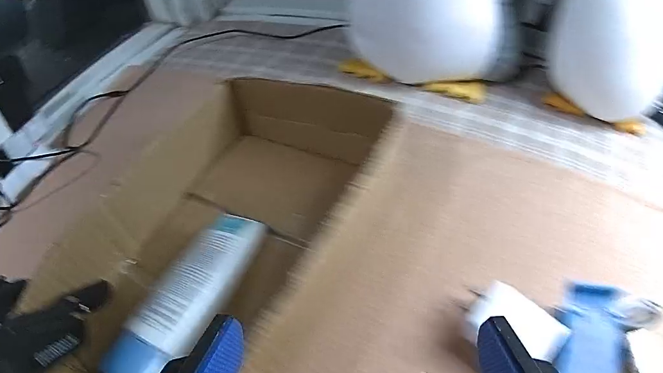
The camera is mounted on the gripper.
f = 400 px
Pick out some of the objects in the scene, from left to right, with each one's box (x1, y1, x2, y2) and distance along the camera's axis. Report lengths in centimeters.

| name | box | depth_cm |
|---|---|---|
| white power adapter | [0, 145, 60, 202] | 34.6 |
| white power adapter | [465, 281, 571, 362] | 19.0 |

